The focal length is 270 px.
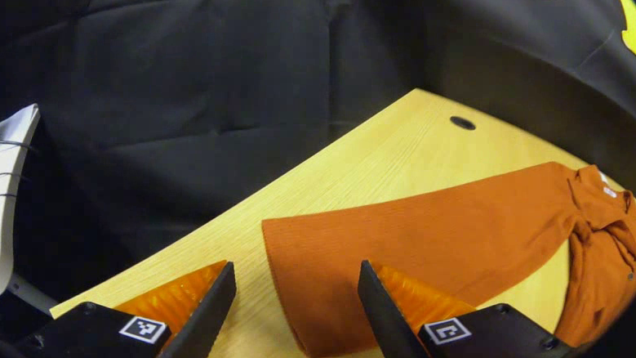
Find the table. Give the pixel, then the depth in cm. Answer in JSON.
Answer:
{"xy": [355, 166], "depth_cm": 30.1}

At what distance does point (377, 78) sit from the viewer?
0.563m

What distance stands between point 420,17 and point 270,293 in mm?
587

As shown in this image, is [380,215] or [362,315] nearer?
[362,315]

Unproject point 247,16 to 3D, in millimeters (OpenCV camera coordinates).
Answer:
(-142, -378, 427)

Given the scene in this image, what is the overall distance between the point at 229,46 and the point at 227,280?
50.8 cm

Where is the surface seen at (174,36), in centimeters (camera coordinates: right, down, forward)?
(-28.6, -32.0, 39.0)

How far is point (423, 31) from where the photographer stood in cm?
43.6

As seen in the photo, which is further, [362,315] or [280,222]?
[280,222]

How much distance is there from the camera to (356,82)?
58.3 centimetres

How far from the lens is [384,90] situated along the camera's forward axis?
57.7cm

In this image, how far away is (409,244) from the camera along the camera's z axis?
0.212 meters

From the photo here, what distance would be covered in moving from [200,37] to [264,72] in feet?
0.546

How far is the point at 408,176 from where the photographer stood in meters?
0.291

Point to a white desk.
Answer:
[1,222]

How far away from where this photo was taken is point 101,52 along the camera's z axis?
0.329 metres

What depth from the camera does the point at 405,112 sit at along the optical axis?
437 mm

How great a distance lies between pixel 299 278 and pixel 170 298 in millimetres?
102

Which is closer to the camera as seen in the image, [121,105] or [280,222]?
[280,222]
